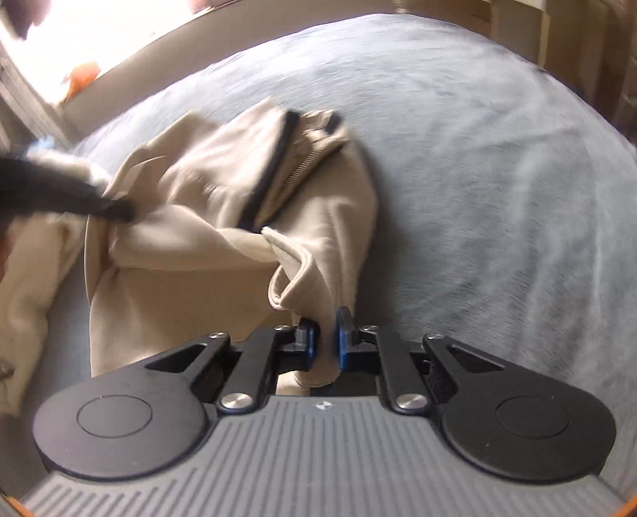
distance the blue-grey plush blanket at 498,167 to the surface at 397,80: 0.23 m
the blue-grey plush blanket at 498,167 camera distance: 0.26 m
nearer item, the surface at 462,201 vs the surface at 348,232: the surface at 348,232
